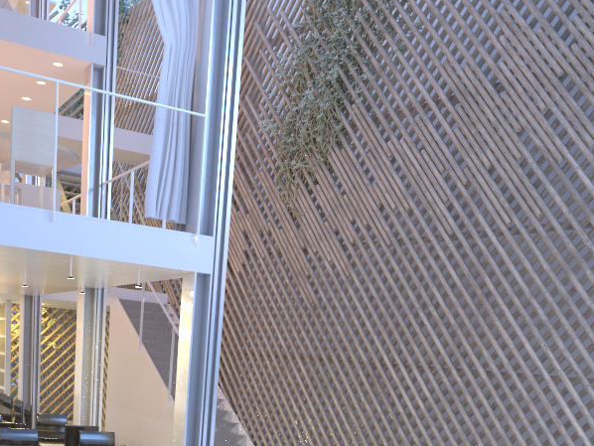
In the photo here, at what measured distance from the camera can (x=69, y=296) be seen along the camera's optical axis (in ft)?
24.7

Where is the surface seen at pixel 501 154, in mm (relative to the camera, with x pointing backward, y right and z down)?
(-5032, 1115, -325)

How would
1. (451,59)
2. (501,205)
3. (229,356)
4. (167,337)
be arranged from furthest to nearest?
(167,337)
(229,356)
(451,59)
(501,205)

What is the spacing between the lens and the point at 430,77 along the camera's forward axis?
5.61 meters

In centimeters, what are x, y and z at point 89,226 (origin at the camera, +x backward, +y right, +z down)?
(-375, -89, 2)

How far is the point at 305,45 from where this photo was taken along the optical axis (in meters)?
6.87

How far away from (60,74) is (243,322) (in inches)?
85.5

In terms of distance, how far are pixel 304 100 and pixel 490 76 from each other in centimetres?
160

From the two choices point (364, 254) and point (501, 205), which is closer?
point (501, 205)

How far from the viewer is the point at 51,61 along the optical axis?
581 centimetres

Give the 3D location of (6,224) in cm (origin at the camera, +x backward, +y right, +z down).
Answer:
(-357, -119, 1)

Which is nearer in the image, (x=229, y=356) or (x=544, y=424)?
(x=544, y=424)

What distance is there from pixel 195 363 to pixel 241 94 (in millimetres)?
3850

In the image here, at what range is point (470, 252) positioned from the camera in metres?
5.05

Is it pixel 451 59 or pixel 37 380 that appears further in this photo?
pixel 37 380

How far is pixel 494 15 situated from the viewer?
17.4 ft

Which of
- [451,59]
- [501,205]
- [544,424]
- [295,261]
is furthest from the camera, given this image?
[295,261]

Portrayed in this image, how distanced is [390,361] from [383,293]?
0.43 m

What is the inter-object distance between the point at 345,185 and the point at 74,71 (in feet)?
6.20

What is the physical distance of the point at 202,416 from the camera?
390 cm

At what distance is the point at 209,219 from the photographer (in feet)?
13.5

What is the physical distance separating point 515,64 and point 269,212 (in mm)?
2308

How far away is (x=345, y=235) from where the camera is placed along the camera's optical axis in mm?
6010
